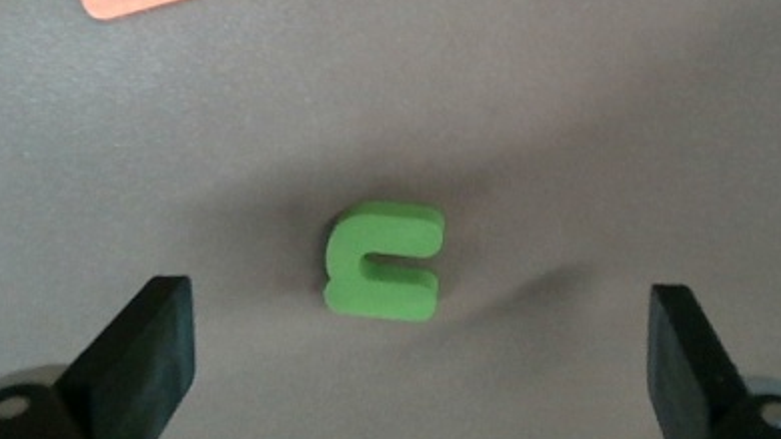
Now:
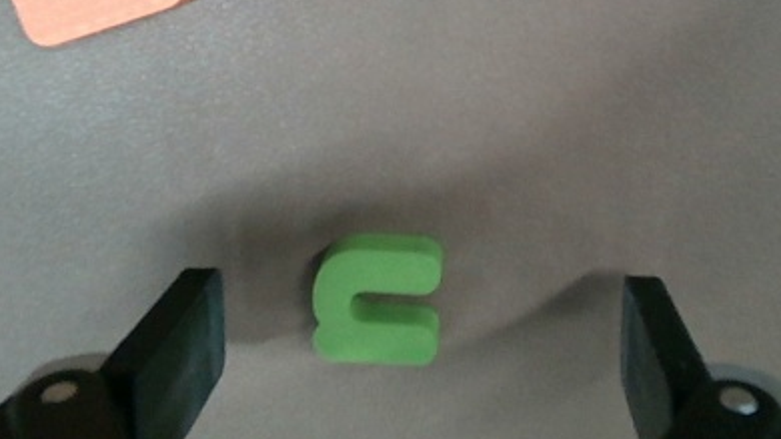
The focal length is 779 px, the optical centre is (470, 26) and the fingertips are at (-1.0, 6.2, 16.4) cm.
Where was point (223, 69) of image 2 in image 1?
[255, 47]
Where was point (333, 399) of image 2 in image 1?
[339, 349]
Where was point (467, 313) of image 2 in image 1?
[464, 277]
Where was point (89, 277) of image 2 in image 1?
[125, 230]
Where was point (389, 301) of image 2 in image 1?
[394, 262]
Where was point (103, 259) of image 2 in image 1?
[139, 214]
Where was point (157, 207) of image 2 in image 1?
[190, 169]
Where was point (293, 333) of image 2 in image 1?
[307, 287]
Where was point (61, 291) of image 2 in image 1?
[99, 241]
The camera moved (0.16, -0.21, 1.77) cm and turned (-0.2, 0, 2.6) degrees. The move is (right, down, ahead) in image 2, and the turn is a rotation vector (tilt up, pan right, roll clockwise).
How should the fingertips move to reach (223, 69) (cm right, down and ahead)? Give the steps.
Match in image 1: (255, 47)
Lens distortion: small
With the camera's turn undone = (255, 47) rotated by (0.2, 0, -2.6) degrees = (256, 54)
Disparity in x = 256 - 223 = 33 px
Pixels from centre = 256 - 470 = -214 px
Depth = (focal length × move right - pixels from centre × move ahead) / disparity = (779 × 0.16 - (-214) × 1.77) / 33 = (124.64 - (-378.78)) / 33 = 503.42 / 33 = 15.3 cm
Right of the camera = (x - centre x) × depth / focal length = (223 - 470) × 15.3 / 779 = -4.9 cm
Down from the camera = (y - centre y) × depth / focal length = (69 - 26) × 15.3 / 779 = 0.8 cm
Offset = (right, down, depth) - fingertips = (-4.9, 0.8, 15.3) - (-1.0, 6.2, 16.4) = (-3.9, -5.4, -1.1) cm
Would closing now pinch that exact spot? no
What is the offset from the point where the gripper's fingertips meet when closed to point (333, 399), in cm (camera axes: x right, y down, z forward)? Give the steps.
Match in image 1: (339, 349)
Lens distortion: small
With the camera's turn undone = (339, 349) rotated by (0.2, 0, -2.6) degrees = (354, 351)
Disparity in y = 351 - 399 = -48 px
Pixels from centre = 351 - 26 = 325 px
Depth = (focal length × move down - pixels from centre × move ahead) / disparity = (779 × (-0.21) - 325 × 1.77) / (-48) = (-163.59 - 575.25) / (-48) = -738.84 / (-48) = 15.4 cm
Right of the camera = (x - centre x) × depth / focal length = (333 - 470) × 15.4 / 779 = -2.7 cm
Down from the camera = (y - centre y) × depth / focal length = (399 - 26) × 15.4 / 779 = 7.4 cm
Offset = (right, down, depth) - fingertips = (-2.7, 7.4, 15.4) - (-1.0, 6.2, 16.4) = (-1.7, 1.2, -1.0) cm
Would closing now pinch that exact spot? maybe
